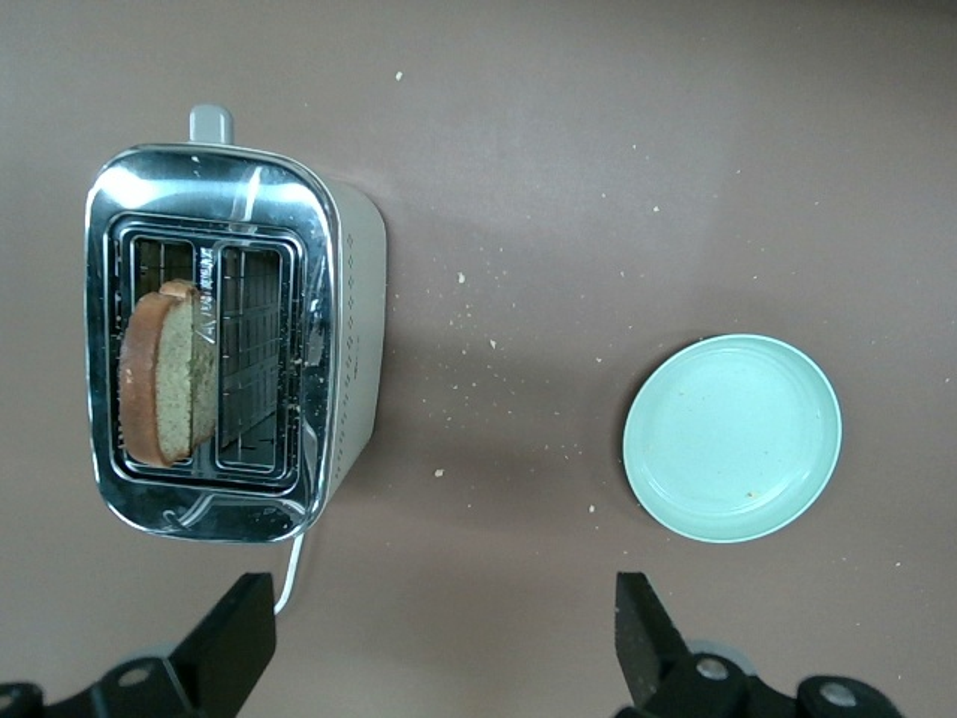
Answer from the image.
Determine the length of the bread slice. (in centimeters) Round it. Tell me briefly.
About 11 cm.
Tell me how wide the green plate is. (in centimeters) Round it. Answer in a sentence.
I'd estimate 20 cm.
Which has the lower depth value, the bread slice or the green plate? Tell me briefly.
the bread slice
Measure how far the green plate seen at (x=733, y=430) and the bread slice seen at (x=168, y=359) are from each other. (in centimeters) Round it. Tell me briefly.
Looks like 47 cm.
